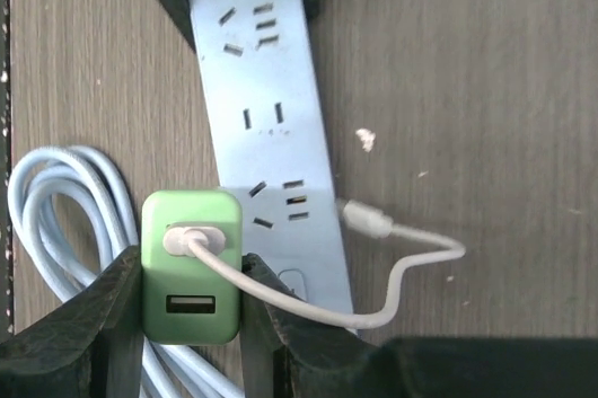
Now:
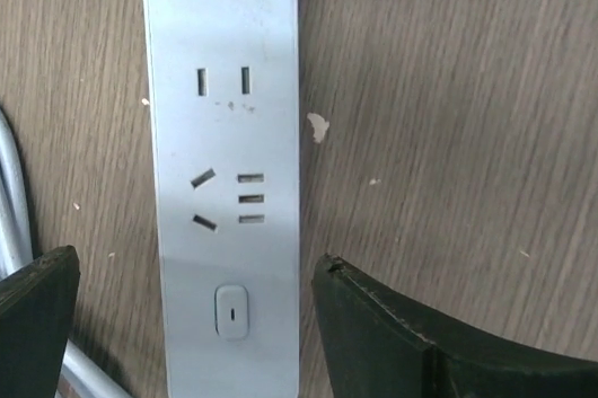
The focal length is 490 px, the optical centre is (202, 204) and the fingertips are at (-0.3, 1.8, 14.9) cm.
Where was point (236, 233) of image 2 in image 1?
[288, 229]
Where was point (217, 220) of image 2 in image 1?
[272, 220]
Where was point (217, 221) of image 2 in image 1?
[272, 221]
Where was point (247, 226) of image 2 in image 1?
[296, 222]
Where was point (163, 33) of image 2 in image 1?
[214, 89]
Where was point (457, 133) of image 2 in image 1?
[484, 122]
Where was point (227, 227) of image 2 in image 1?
[280, 225]
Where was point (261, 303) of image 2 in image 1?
[315, 283]
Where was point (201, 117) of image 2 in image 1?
[250, 144]
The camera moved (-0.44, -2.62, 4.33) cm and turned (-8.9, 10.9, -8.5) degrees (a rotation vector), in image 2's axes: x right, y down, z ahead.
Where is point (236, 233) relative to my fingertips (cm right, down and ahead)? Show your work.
In image 1: (288, 229)
Lens distortion: small
Without the rotation = (288, 229) rotated by (8.9, -10.9, 8.5) degrees = (195, 158)
Shift in y = 158 - 233 = -75 px
Pixels from centre = 158 - 204 = -46 px
Depth = (focal length * move down - pixels from centre * move ahead) / shift = (490 * (-2.62) - (-46) * 4.33) / (-75) = (-1283.8 - (-199.18)) / (-75) = -1084.62 / (-75) = 14.5 cm
Right of the camera = (x - centre x) * depth / focal length = (236 - 202) * 14.5 / 490 = 1.0 cm
Down from the camera = (y - centre y) * depth / focal length = (233 - 204) * 14.5 / 490 = 0.9 cm
From the fingertips = (right, down, depth) - fingertips = (1.0, 0.9, 14.5) - (-0.3, 1.8, 14.9) = (1.3, -0.9, -0.4) cm
Between the fingers? maybe
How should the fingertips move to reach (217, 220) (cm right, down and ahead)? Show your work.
In image 1: (272, 220)
Lens distortion: small
Without the rotation = (272, 220) rotated by (8.9, -10.9, 8.5) degrees = (181, 147)
Shift in y = 147 - 220 = -73 px
Pixels from centre = 147 - 204 = -57 px
Depth = (focal length * move down - pixels from centre * move ahead) / shift = (490 * (-2.62) - (-57) * 4.33) / (-73) = (-1283.8 - (-246.81)) / (-73) = -1036.99 / (-73) = 14.2 cm
Right of the camera = (x - centre x) * depth / focal length = (217 - 202) * 14.2 / 490 = 0.4 cm
Down from the camera = (y - centre y) * depth / focal length = (220 - 204) * 14.2 / 490 = 0.5 cm
From the fingertips = (right, down, depth) - fingertips = (0.4, 0.5, 14.2) - (-0.3, 1.8, 14.9) = (0.7, -1.3, -0.7) cm
Between the fingers? maybe
